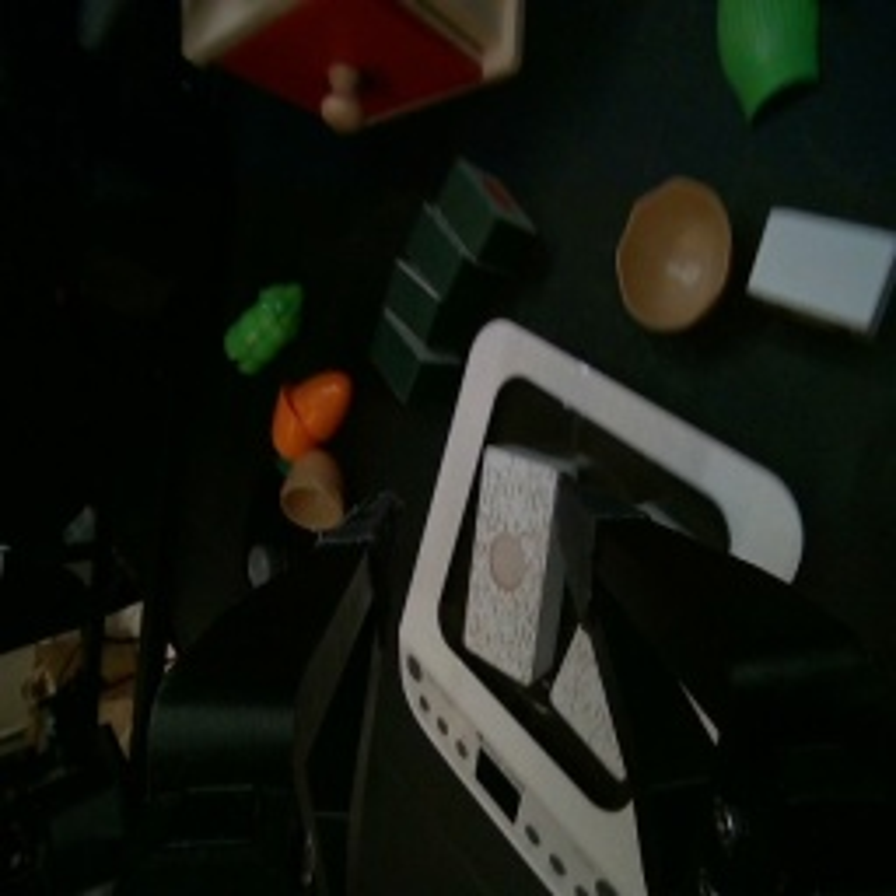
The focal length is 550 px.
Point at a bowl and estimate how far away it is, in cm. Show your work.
Pixel: (673, 257)
Opposite edges: (617, 255), (729, 255)
Apparent size = 729 - 617 = 112 px
True size: about 4.2 cm
Depth = focal length * true size / apparent size = 550 * 4.2 / 112 = 20.6 cm
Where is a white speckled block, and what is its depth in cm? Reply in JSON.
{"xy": [516, 603], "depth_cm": 23.4}
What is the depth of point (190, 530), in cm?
54.1
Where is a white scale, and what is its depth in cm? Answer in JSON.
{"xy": [579, 848], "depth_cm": 24.6}
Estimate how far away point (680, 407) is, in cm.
23.9
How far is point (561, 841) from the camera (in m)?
0.25
